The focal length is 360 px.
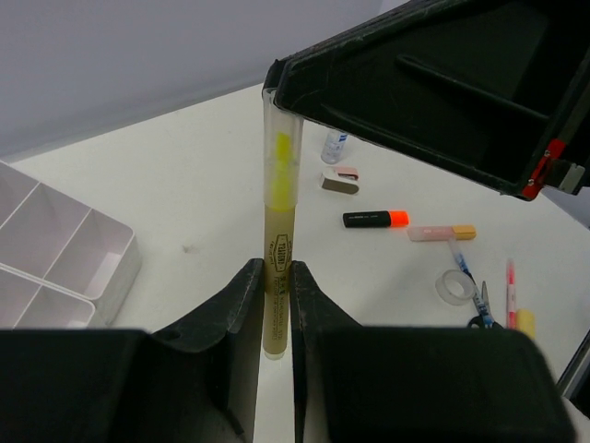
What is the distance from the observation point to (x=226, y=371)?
0.209 feet

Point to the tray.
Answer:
(121,254)

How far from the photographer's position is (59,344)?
3.3cm

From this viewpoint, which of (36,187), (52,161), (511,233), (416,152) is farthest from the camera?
(511,233)

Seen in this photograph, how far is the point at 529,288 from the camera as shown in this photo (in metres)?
0.556

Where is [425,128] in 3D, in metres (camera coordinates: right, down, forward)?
(0.040, -0.029, 0.108)

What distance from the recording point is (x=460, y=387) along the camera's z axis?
3.0 cm

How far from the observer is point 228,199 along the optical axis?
0.546 m

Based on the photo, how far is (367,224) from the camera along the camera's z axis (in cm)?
55.8

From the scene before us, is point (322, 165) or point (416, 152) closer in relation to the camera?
point (416, 152)

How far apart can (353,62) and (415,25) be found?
0.020 meters

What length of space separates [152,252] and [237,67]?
1.373 feet

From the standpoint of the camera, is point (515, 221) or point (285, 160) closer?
point (285, 160)

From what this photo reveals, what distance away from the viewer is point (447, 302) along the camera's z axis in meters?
0.513

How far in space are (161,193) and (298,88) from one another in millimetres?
474

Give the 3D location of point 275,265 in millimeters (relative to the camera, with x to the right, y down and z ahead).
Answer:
(-6, 14, 134)

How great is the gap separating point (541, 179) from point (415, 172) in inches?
22.52

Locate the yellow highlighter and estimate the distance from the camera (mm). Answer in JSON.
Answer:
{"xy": [277, 268], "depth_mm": 134}

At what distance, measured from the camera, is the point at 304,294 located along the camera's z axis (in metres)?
0.103
